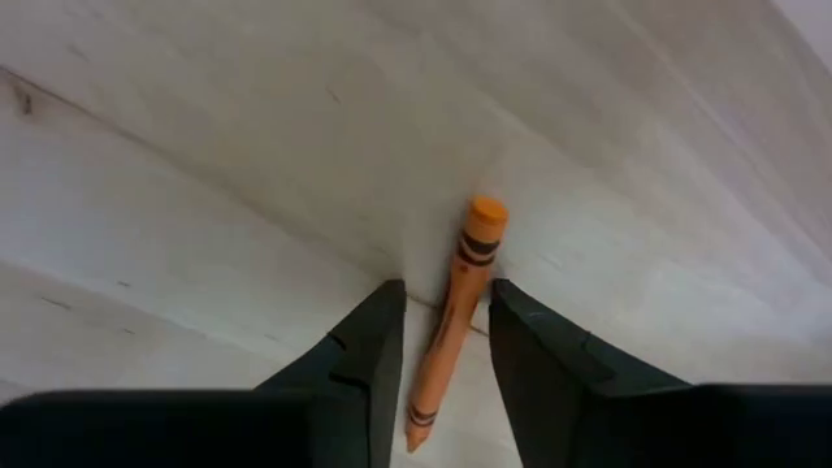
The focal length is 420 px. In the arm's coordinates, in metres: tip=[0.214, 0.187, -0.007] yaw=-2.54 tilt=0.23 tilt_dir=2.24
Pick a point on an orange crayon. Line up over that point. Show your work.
Orange crayon: at (486, 220)
Spot straight below the gripper: (452, 304)
Gap right in the picture: about 0.006 m
Gap up in the picture: about 0.026 m
Picture right, in the arm's axes = (cos(yaw), sin(yaw)) = (cos(-2.54), sin(-2.54)) = (-0.824, -0.566)
Picture up, in the arm's axes = (-sin(yaw), cos(yaw)) = (0.566, -0.824)
Move = gap right * picture right + gap up * picture up = 0.006 * (-0.824, -0.566) + 0.026 * (0.566, -0.824) = (0.010, -0.025) m
Goal = tip + move = (0.214, 0.187) + (0.010, -0.025) = (0.224, 0.162) m
Length of the move = sqrt(0.010^2 + (-0.025)^2) = 0.027 m
Lined up before the move (within 0.02 m)? 0.027 >= 0.02, so no
